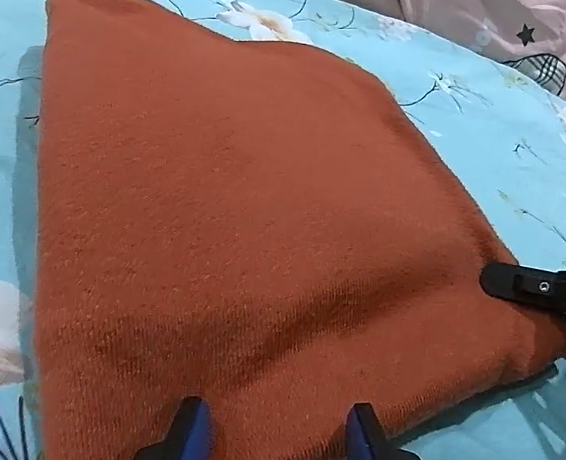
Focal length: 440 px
From the camera's point of view, is the spot at pixel (83, 364) or the spot at pixel (344, 37) farther away?
the spot at pixel (344, 37)
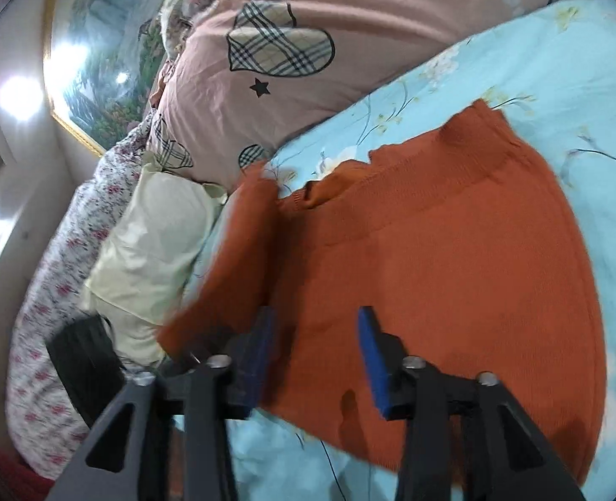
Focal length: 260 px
From the camera's point of view, is the spot at pixel (137, 299) or the spot at pixel (430, 371) farther away?
the spot at pixel (137, 299)
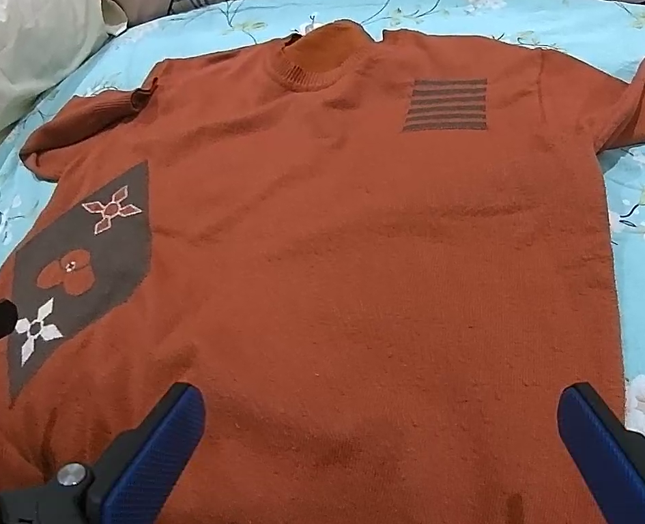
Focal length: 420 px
From the camera's point of view, is the spot at pixel (82, 113) or the spot at pixel (345, 394) farther away?
the spot at pixel (82, 113)
